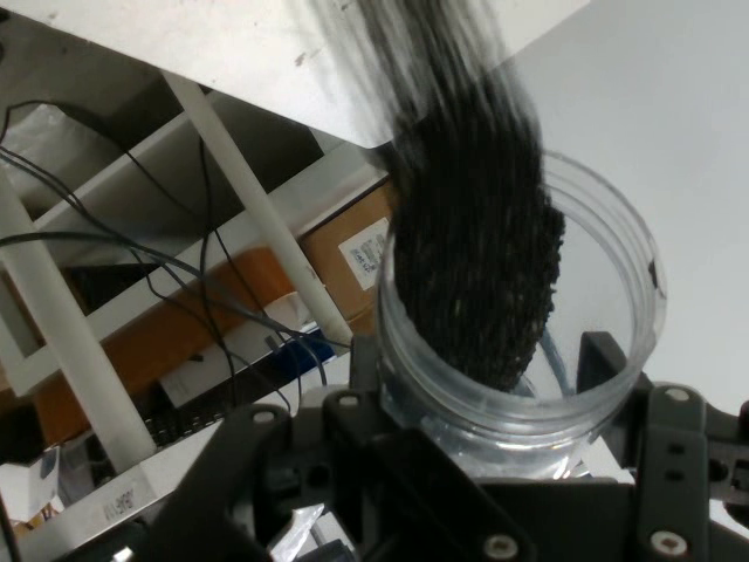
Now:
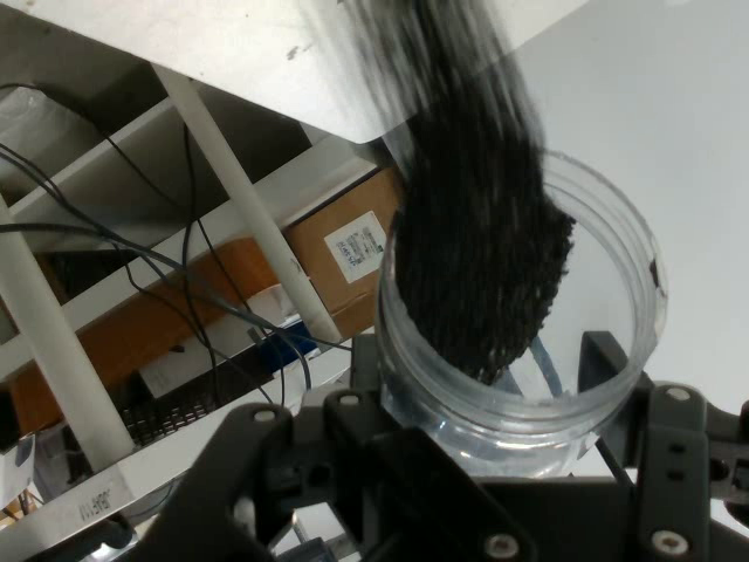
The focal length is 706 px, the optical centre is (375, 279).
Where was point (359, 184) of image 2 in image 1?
[372, 191]
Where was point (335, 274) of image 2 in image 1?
[350, 281]
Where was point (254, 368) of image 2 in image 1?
[274, 375]
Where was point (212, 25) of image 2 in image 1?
[222, 33]
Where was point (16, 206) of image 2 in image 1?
[41, 220]
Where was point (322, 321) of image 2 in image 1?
[338, 327]
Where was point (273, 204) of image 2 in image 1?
[287, 213]
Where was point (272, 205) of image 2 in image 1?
[286, 214]
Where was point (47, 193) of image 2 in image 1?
[71, 207]
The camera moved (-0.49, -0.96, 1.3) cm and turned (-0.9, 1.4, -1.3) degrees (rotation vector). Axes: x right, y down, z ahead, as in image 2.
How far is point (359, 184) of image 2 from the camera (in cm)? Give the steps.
Same point in image 1: (372, 191)
Lens distortion: small
Without the rotation = (372, 191) rotated by (0.9, -1.4, 1.3) degrees = (357, 179)
Shift in y = 179 - 184 = -5 px, too small to triangulate
Estimated depth ≈ 123.7 cm
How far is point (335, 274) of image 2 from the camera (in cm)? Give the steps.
Same point in image 1: (350, 281)
Lens distortion: small
Without the rotation = (350, 281) rotated by (0.9, -1.4, 1.3) degrees = (333, 269)
Shift in y = 269 - 274 = -5 px, too small to triangulate
Estimated depth ≈ 126.3 cm
